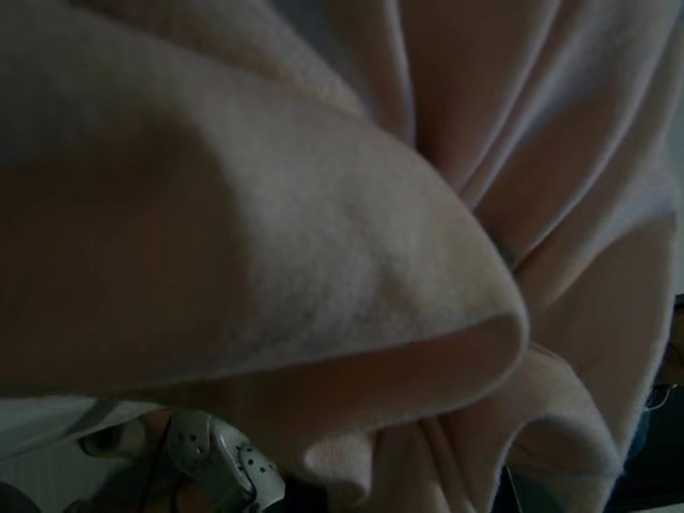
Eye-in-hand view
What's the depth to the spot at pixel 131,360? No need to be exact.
7 cm.
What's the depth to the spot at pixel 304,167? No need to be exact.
7 cm.
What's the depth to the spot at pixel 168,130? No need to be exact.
6 cm.
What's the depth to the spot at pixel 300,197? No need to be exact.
7 cm.
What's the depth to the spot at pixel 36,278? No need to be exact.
6 cm.
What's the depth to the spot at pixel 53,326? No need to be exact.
7 cm.
